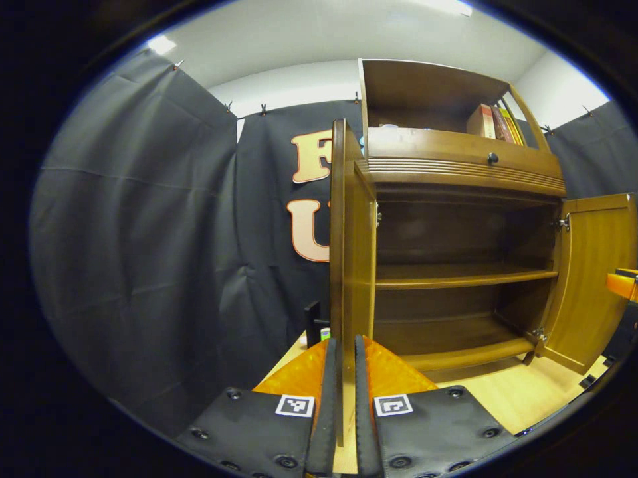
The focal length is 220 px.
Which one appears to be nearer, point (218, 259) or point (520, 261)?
point (520, 261)

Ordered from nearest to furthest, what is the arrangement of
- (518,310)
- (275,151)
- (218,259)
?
(518,310) < (218,259) < (275,151)

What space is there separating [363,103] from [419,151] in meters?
0.24

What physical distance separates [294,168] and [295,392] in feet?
3.44

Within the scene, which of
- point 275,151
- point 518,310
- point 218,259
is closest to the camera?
point 518,310

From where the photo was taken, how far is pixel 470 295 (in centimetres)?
65.9

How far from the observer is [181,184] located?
0.66 metres

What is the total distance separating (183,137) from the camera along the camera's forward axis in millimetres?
640

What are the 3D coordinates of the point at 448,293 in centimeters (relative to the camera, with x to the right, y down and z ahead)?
(49.2, 24.2, 68.3)

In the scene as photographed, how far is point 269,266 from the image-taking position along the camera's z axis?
3.408 ft

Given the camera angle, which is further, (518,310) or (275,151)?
(275,151)

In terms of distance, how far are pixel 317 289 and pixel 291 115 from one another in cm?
110.4

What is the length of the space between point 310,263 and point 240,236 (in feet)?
1.21

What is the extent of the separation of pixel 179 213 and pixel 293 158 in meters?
0.62

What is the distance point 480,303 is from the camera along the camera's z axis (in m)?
0.65

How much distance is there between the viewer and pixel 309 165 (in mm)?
977

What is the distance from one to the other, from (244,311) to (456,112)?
1447 millimetres

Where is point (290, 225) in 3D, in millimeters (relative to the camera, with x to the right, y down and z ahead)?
(-137, -74, 1019)

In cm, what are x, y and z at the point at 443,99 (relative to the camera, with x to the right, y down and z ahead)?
(50.2, -68.4, 59.9)

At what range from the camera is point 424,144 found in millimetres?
373

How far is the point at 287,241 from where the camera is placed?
1.03m

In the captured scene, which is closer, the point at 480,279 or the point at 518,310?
the point at 480,279

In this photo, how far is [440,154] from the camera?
14.30 inches
